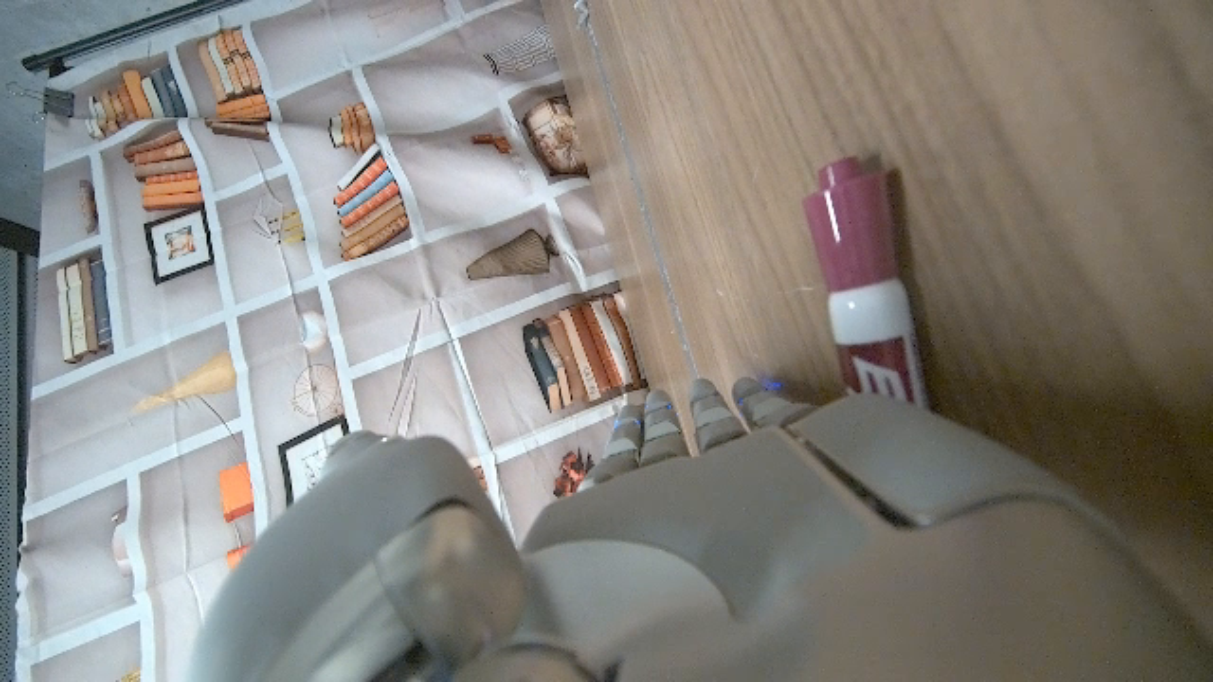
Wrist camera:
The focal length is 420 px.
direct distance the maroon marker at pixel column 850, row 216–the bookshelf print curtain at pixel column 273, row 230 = 0.808 m
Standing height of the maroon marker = 0.016 m
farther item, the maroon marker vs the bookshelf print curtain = the bookshelf print curtain
